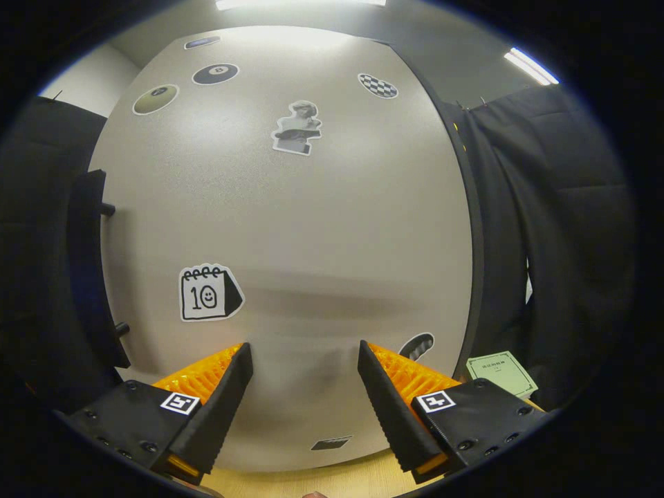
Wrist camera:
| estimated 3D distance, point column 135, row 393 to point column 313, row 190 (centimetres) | 17.8 |
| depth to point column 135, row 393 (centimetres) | 4.8 |
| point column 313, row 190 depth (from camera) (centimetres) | 16.3 |
